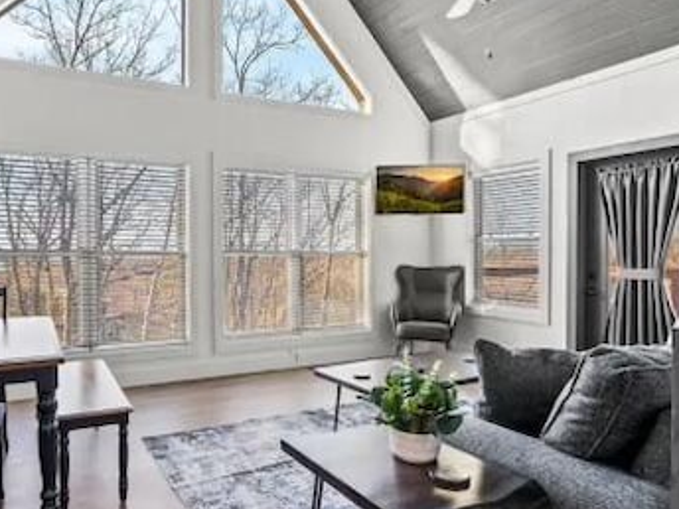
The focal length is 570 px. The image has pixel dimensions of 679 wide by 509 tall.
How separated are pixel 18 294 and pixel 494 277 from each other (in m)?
4.57

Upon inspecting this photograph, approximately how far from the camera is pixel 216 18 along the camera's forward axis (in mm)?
5247

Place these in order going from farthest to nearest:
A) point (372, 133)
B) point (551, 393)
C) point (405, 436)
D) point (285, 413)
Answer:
point (372, 133) → point (285, 413) → point (551, 393) → point (405, 436)

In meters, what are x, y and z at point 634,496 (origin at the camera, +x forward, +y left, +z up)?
(1.61, -0.76, -0.63)

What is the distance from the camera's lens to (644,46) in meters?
4.73

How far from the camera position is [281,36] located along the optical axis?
19.2 ft

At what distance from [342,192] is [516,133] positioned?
70.1 inches

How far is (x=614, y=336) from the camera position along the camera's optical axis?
16.8ft

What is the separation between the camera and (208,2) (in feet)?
17.1

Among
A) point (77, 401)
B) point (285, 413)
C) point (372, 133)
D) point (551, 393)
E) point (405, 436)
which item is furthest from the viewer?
point (372, 133)

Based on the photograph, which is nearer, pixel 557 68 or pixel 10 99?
pixel 10 99

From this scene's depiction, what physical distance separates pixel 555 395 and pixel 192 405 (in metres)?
2.95

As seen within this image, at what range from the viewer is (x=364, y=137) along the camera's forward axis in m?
6.26

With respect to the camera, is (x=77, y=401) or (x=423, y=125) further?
(x=423, y=125)

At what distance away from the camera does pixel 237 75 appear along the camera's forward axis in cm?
549

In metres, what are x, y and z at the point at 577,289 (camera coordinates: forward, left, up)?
(5.39, -2.05, -0.31)

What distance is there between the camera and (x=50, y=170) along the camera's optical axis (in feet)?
14.5

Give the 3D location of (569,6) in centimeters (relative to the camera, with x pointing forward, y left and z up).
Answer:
(477, -174, 192)

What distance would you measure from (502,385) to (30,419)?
3256 millimetres

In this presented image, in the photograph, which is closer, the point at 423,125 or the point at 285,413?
the point at 285,413

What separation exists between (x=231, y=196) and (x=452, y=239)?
2581 mm

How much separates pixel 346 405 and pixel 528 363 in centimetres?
244

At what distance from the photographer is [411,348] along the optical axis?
6.08 metres
